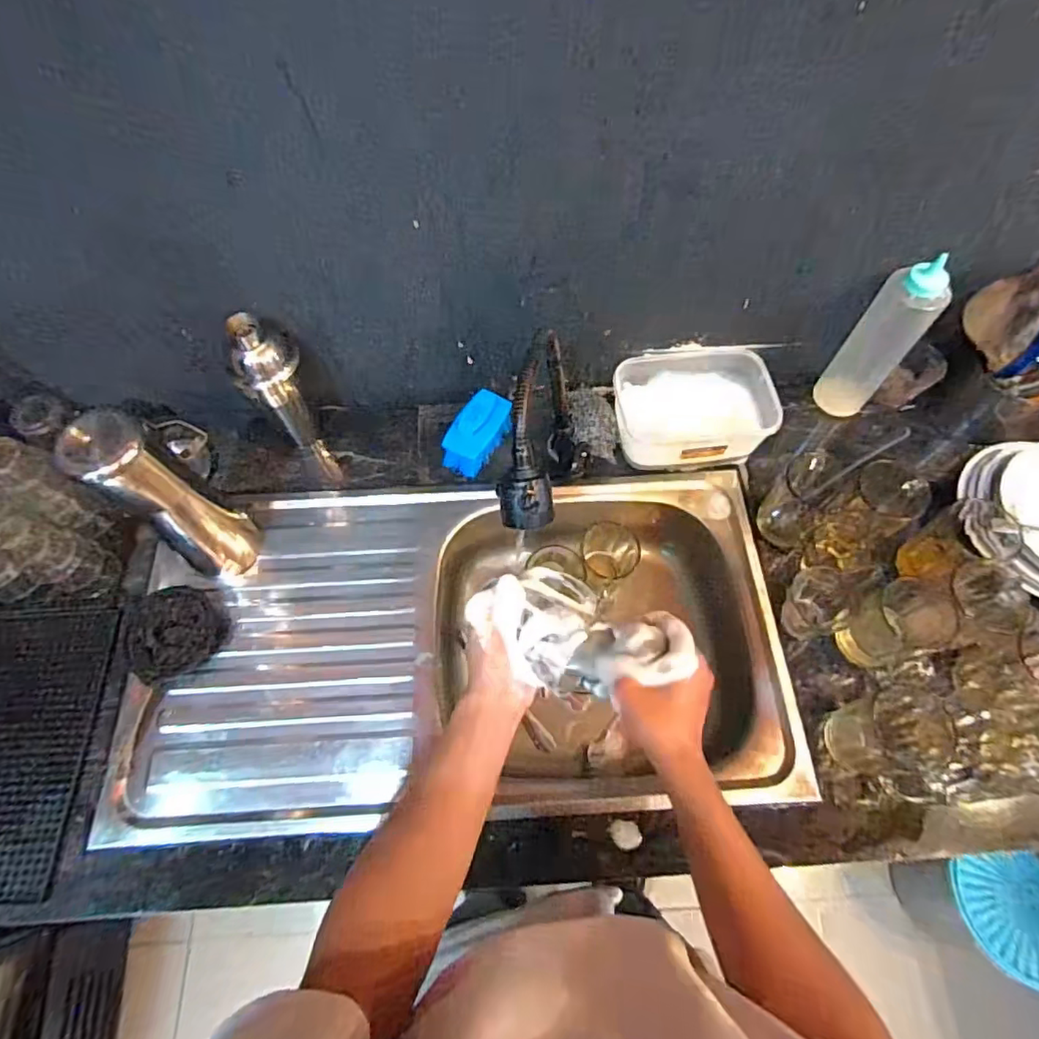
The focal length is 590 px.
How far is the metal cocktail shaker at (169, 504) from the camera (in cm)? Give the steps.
Edges: (67, 423), (256, 563)
Physical span ~ 25.3 cm
Span in the image = sqrt((256 - 67)**2 + (563 - 423)**2) = 235 px
Depth = focal length * physical span / span in the image = 590 * 25.3 / 235 = 63.5 cm
